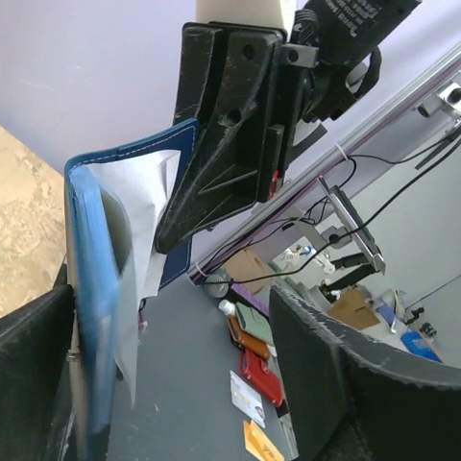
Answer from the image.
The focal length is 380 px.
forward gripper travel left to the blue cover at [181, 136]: 0.079 m.
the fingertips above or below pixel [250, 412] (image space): Above.
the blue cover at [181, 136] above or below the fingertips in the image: Above.
